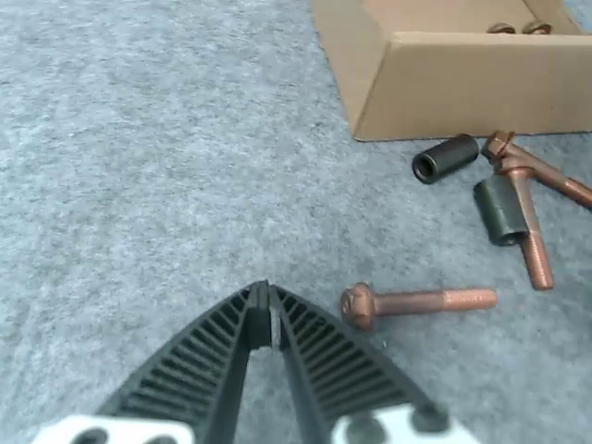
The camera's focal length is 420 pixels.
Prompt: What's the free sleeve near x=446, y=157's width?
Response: It measures about 1.7 cm.

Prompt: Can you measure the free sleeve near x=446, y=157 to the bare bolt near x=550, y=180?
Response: Looks like 6.7 cm.

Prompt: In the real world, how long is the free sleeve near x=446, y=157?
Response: It's 3.9 cm long.

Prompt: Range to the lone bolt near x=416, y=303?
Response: The depth is 18.5 cm.

